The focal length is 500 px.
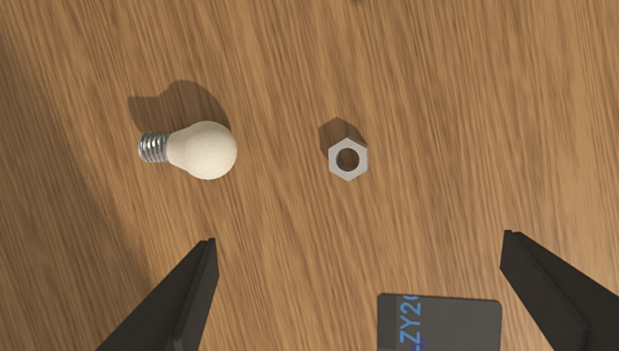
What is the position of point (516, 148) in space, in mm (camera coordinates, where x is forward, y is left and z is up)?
(205, -84, 11)

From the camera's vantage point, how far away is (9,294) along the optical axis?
273 millimetres

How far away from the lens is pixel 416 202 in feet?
0.713

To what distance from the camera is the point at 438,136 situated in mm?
210

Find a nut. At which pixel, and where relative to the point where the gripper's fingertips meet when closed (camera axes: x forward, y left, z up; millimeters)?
(345, 170), offset (78, -2, 23)

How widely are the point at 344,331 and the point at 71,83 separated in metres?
0.175

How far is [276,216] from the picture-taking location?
0.232 metres

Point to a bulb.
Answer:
(192,149)

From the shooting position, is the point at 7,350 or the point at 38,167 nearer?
the point at 38,167

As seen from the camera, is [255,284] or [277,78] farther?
[255,284]

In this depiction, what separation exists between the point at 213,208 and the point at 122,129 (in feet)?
0.187

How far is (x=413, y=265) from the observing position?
0.223 metres

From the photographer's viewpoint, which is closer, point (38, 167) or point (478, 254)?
point (478, 254)

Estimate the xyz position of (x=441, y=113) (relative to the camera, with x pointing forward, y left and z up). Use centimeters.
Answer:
(20.8, -5.5, 2.5)

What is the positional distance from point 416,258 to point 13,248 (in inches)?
8.21

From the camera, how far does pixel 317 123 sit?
0.719ft

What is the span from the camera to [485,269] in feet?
0.713

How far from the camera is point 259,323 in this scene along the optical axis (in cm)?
24.5

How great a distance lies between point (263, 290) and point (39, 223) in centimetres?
12.3
